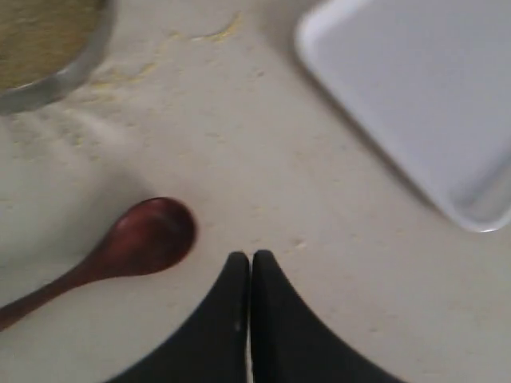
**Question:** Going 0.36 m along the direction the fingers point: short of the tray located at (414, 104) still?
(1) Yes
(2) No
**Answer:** 2

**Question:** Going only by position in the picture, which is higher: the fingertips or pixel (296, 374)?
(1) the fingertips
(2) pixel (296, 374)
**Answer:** 1

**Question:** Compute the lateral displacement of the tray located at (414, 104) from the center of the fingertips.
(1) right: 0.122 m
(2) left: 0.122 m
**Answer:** 1

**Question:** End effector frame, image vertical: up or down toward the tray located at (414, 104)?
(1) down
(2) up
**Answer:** 2

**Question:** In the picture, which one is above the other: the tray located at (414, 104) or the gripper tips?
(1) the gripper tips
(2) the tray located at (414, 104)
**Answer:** 2

